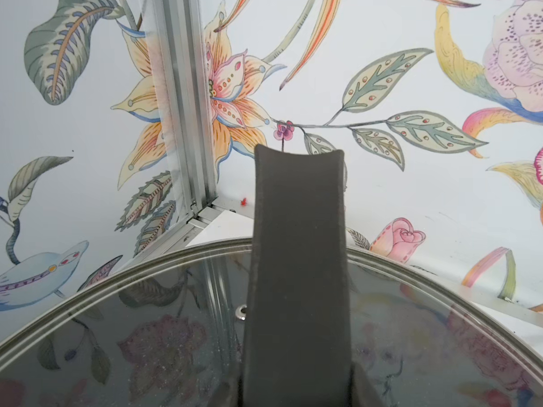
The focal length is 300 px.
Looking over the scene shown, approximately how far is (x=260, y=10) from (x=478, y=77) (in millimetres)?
210

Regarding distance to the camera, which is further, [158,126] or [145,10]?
[158,126]

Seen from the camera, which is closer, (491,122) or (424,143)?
(491,122)

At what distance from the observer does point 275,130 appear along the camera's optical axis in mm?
358

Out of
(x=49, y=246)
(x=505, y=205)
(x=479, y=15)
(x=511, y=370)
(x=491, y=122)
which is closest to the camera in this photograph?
(x=511, y=370)

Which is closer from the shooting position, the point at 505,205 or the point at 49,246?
the point at 505,205

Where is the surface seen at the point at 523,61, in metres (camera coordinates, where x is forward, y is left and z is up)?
(0.224, -0.200, 0.105)

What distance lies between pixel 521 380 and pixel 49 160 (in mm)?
369

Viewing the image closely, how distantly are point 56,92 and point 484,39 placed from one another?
0.354 meters

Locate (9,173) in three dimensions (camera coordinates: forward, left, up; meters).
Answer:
(0.258, 0.205, 0.022)

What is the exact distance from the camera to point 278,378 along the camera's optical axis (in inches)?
3.00

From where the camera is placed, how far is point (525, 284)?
294 millimetres

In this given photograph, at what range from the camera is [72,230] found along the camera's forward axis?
0.315 meters

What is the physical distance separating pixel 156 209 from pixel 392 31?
326 millimetres

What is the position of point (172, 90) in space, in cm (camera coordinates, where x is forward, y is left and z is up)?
(36.0, 11.1, 12.1)

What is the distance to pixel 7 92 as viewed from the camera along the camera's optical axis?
24.3 cm

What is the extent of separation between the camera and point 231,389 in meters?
0.081

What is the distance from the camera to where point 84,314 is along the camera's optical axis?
16.9 cm

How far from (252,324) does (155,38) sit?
1.108 ft

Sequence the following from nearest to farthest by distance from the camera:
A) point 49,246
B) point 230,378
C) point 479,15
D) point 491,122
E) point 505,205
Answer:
point 230,378
point 479,15
point 491,122
point 505,205
point 49,246

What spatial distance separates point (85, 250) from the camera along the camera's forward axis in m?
0.332

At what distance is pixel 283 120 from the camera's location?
0.347 meters

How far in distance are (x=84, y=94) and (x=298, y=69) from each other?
0.659 feet
